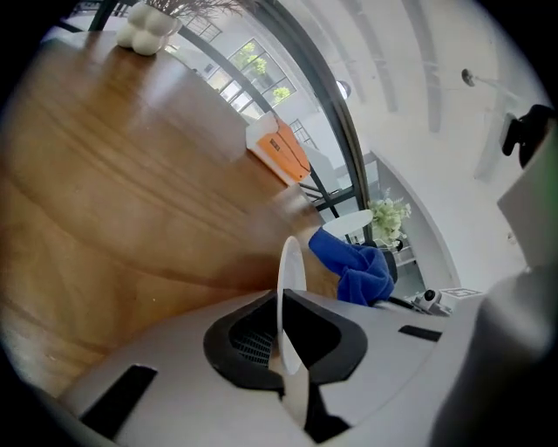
Does point (198, 215) or point (205, 127) sit farther from the camera?
Point (205, 127).
Length of the straight line joining point (380, 233) and point (315, 246)? Measure in millimeters. No need to be exact. Say it as you would aloud.
Four hundred thirty-six millimetres.
What's the additional depth of point (379, 156) compared with point (315, 246)? Measure in millimeters. No need to be exact. Say it as you would aloud.
Two thousand one hundred eighty-eight millimetres.
Looking at this photo, what's the depth of point (302, 223)? Measure in millimeters. No need to be exact. Say it as you would aloud.
Three hundred forty-one millimetres.
From where this photo was taken, how far away is point (380, 233)? Measure in millimeters. No need to be exact. Say it as you would aloud.
Four hundred thirty-four millimetres.
What's the camera depth reading for point (217, 148)? Measure in millimeters. No need to be exact. Say it as you would aloud.
One hundred fifty-five millimetres.
